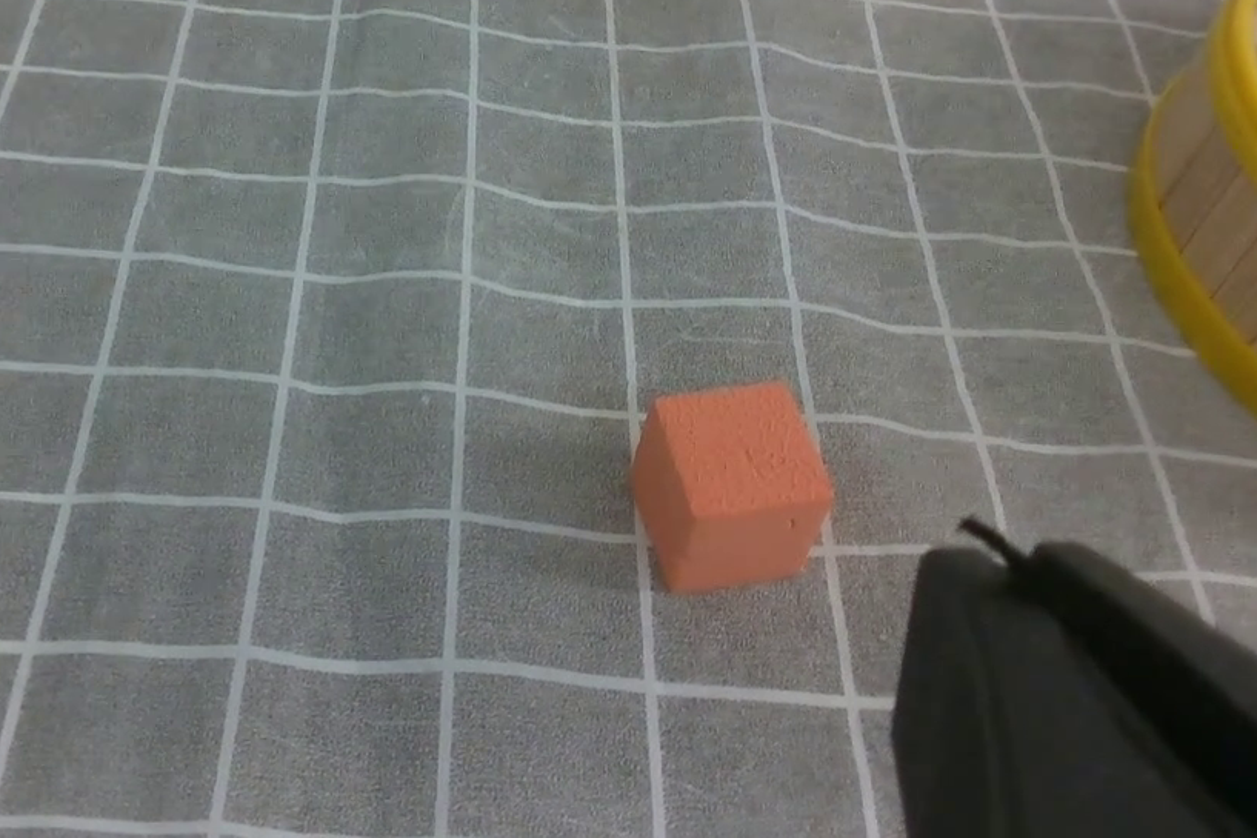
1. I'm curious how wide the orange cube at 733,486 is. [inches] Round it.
2 in
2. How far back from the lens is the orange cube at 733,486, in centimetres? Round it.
32 cm
